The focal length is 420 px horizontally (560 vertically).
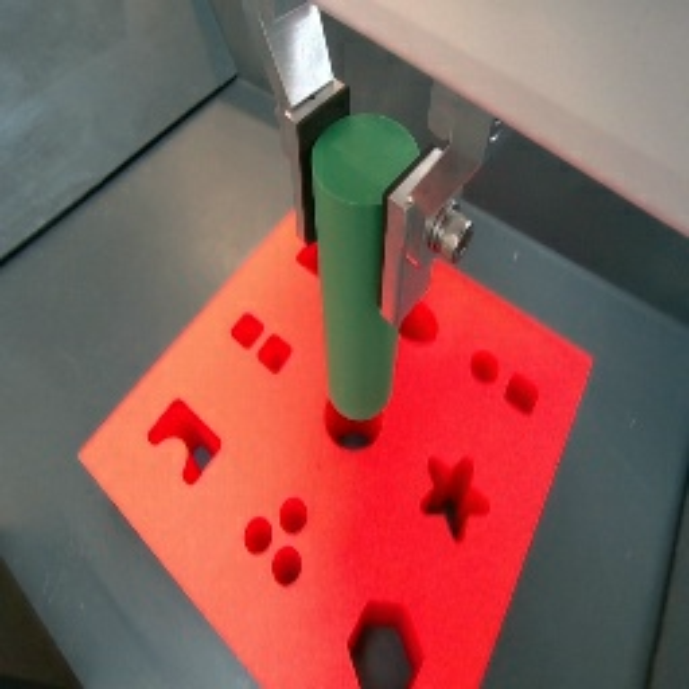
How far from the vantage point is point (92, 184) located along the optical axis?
426 mm

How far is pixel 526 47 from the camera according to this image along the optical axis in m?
0.066

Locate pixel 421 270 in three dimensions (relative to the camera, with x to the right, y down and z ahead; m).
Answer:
(0.026, -0.017, 0.128)

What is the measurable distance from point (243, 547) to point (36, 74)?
0.412 metres

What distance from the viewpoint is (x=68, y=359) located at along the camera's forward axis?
0.336 m

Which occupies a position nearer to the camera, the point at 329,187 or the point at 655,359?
the point at 329,187

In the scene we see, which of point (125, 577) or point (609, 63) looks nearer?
point (609, 63)

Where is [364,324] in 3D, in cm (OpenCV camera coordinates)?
(1.0, -0.5, 15.0)

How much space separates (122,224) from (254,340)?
20.3 centimetres

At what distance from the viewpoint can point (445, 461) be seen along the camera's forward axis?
238 millimetres

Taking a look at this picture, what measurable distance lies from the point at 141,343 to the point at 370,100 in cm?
27.8

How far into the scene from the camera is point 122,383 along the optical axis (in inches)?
12.77

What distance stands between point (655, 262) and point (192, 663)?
1.293 feet

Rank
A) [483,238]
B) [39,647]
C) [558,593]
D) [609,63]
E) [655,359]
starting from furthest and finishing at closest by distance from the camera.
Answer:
[483,238] > [655,359] > [558,593] > [39,647] > [609,63]

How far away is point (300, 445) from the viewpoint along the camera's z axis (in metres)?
0.245

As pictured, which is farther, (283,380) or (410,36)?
(283,380)

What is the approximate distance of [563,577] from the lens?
25.6 centimetres

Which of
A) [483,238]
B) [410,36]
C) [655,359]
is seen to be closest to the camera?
[410,36]

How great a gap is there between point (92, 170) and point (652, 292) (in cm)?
52.6

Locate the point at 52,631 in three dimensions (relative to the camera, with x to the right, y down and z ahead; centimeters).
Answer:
(-16.9, 12.8, 24.7)

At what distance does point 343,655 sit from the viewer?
7.70 inches

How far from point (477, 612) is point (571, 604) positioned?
3.49 inches

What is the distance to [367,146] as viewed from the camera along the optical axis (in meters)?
0.127
